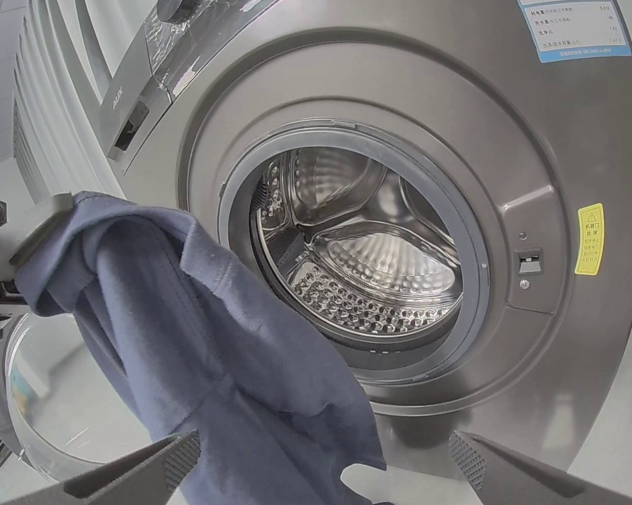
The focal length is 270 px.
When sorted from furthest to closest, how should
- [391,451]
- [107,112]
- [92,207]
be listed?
1. [391,451]
2. [107,112]
3. [92,207]

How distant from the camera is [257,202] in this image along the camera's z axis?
362 mm

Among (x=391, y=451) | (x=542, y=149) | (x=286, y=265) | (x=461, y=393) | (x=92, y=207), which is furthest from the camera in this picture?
(x=286, y=265)

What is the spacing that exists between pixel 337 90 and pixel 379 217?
0.375 meters

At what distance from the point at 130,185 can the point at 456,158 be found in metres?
0.463

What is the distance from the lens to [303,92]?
21.4 centimetres

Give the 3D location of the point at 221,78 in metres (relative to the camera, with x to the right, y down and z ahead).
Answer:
(-0.088, -0.167, 0.229)

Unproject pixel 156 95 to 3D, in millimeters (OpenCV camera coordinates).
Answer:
(-182, -189, 269)

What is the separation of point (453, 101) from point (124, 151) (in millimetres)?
434

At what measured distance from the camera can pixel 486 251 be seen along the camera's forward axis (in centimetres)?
19.1

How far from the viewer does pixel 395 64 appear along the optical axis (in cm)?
16.8

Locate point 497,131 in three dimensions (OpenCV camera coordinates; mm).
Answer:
(119, -85, 155)

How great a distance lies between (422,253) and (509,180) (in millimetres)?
384

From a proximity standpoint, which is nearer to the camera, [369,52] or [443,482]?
[369,52]

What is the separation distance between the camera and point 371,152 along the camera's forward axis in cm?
20.5

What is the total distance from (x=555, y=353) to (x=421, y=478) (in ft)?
1.375

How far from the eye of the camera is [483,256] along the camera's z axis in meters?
0.194

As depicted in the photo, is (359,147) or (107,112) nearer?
(359,147)

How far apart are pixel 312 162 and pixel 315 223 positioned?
14.0cm

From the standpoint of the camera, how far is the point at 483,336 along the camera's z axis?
0.740 feet

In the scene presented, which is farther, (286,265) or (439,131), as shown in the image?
(286,265)

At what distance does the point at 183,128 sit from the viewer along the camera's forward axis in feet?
0.921

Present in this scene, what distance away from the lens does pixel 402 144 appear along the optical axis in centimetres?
19.3
